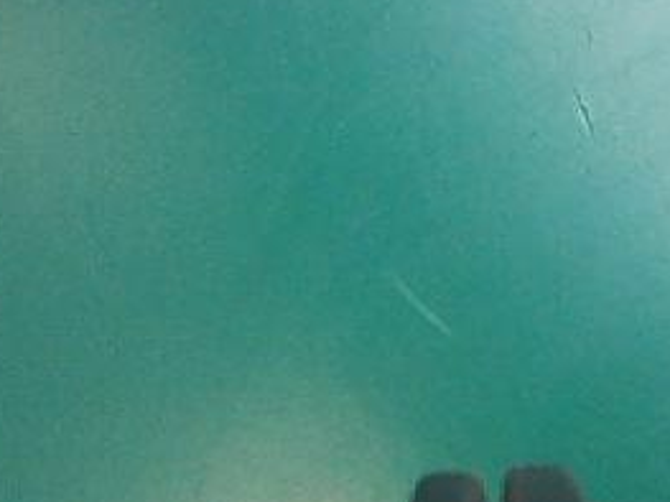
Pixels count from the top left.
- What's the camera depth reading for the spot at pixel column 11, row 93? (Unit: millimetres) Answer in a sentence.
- In this image, the depth of the spot at pixel column 11, row 93 is roughly 308 millimeters.
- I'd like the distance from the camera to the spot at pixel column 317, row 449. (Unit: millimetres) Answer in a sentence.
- From the viewpoint of this photo, the spot at pixel column 317, row 449 is 277 millimeters away.
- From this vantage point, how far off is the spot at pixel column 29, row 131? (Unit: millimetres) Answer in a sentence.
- The spot at pixel column 29, row 131 sits 305 millimeters from the camera.
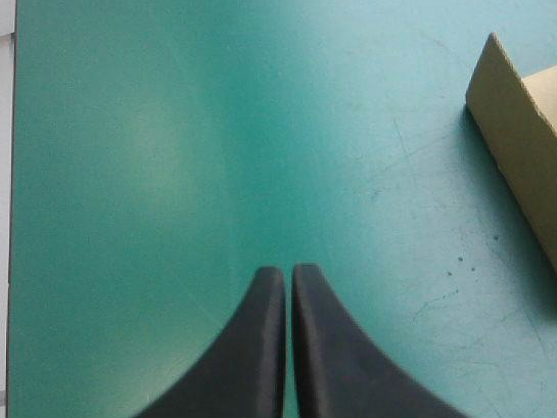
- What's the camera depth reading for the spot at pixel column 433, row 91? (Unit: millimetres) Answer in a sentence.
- In this image, the depth of the spot at pixel column 433, row 91 is roughly 410 millimeters.
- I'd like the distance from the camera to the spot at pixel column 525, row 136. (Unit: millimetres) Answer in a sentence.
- From the viewpoint of this photo, the spot at pixel column 525, row 136 is 327 millimeters away.
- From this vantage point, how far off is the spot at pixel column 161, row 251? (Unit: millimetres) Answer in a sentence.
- The spot at pixel column 161, row 251 sits 425 millimeters from the camera.
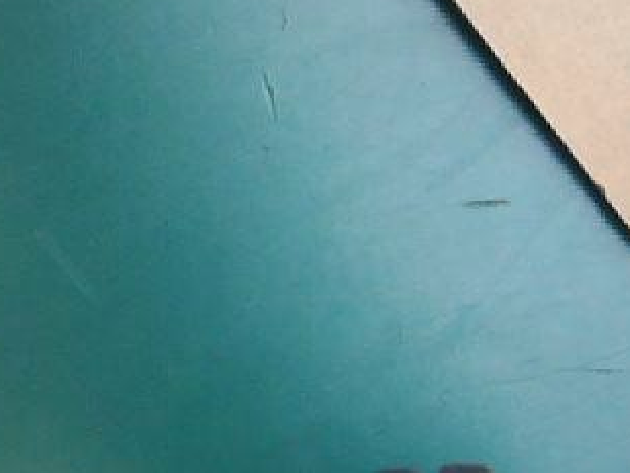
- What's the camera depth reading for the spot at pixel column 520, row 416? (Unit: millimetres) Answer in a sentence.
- In this image, the depth of the spot at pixel column 520, row 416 is roughly 193 millimeters.
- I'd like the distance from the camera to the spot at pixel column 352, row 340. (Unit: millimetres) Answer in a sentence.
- From the viewpoint of this photo, the spot at pixel column 352, row 340 is 201 millimeters away.
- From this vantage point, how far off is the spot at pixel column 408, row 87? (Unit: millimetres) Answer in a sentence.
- The spot at pixel column 408, row 87 sits 212 millimeters from the camera.
